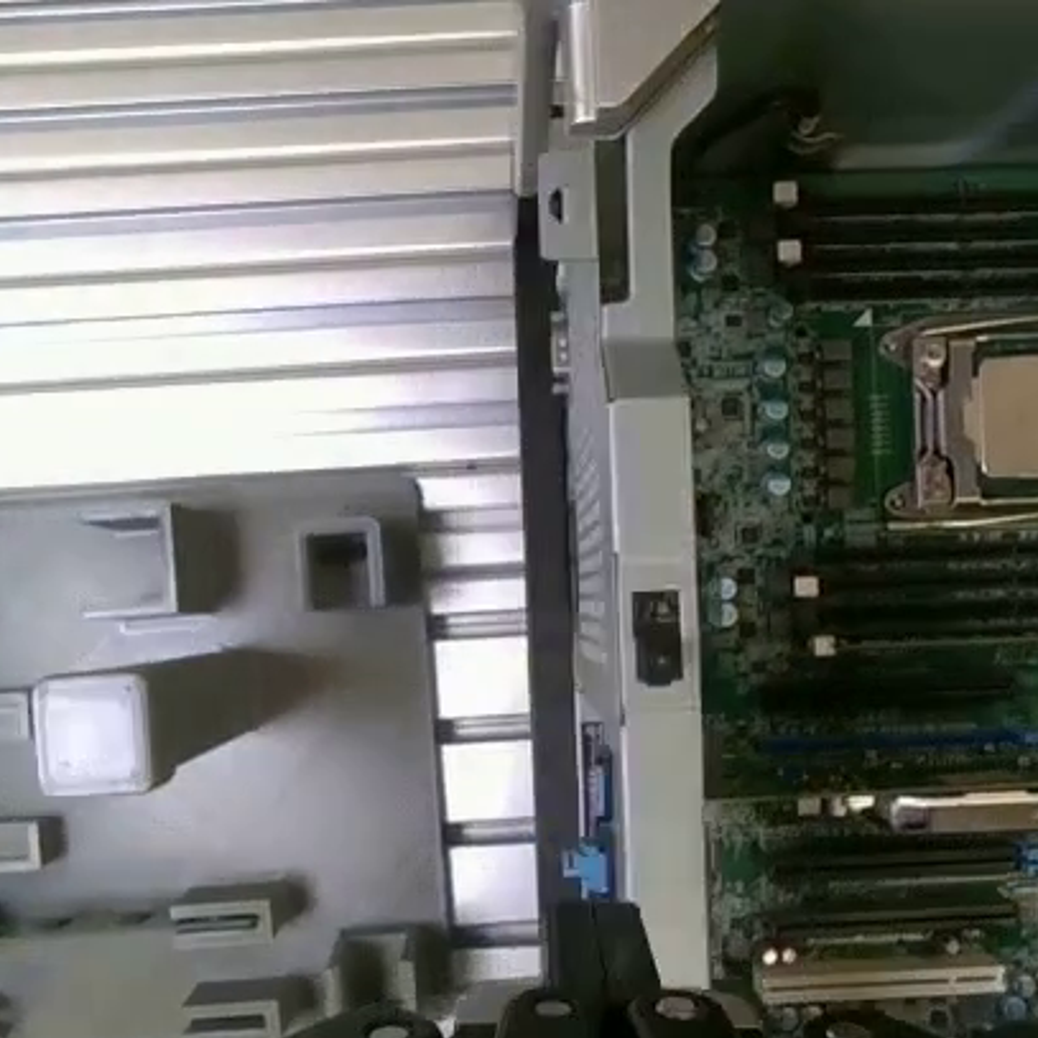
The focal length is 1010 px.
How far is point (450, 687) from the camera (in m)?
0.379
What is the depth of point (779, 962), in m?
0.353
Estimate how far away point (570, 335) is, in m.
0.306
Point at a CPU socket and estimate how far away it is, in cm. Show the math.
Position in the image: (1023, 396)
Opposite edges: (1012, 317), (1027, 518)
Span in pixels = sqrt((1027 - 1012)^2 + (518 - 317)^2) = 202 px
Actual span ≈ 7.2 cm
Distance = focal length * actual span / span in pixels = 1010 * 7.2 / 202 = 36.0 cm
